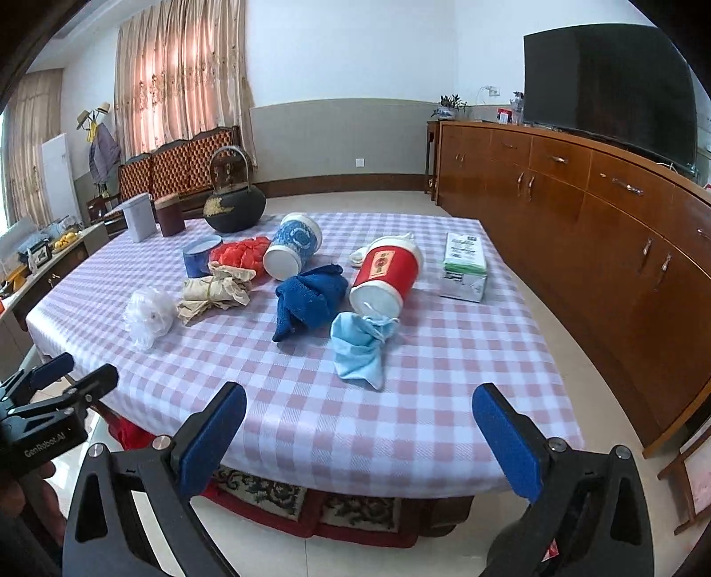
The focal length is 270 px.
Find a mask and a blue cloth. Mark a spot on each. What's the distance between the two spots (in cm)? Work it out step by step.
Mask: pixel (362, 346), depth ~ 21.8 cm
Blue cloth: pixel (308, 302), depth ~ 24.9 cm
Offset across the image ~ 6.1 cm
Depth offset = 24.9 - 21.8 = 3.1 cm
Total distance = sqrt(offset across the image**2 + depth offset**2) = sqrt(6.1**2 + 3.1**2) = 6.8 cm
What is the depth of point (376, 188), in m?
2.55
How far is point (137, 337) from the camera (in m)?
0.23
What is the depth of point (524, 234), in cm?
111.4
